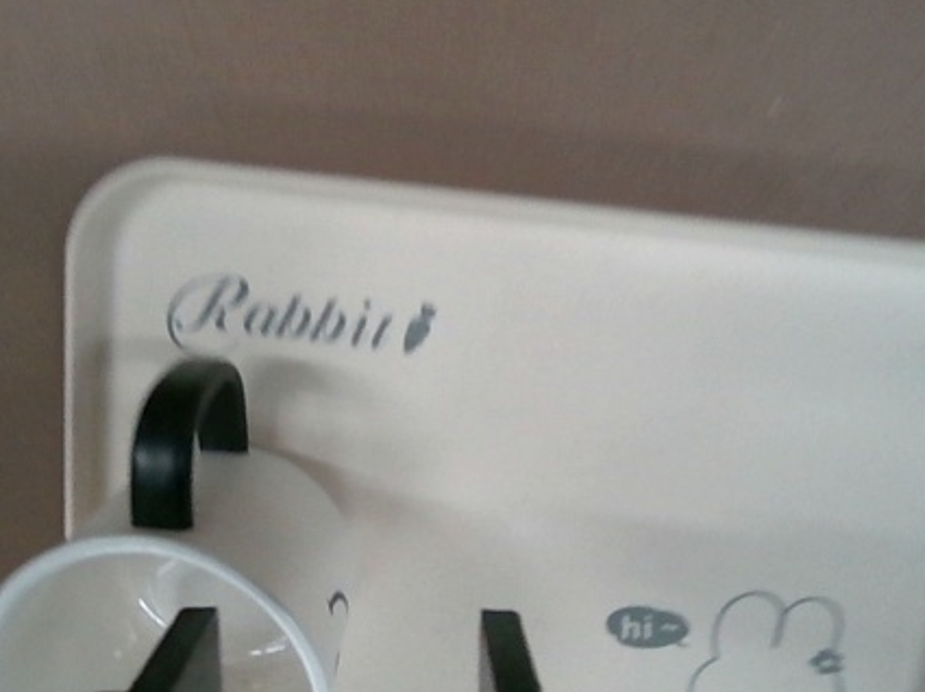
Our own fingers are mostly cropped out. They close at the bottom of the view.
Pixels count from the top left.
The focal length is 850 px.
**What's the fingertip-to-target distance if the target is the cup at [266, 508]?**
around 88 mm

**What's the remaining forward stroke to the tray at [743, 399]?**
around 108 mm

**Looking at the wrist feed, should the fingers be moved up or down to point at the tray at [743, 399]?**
up

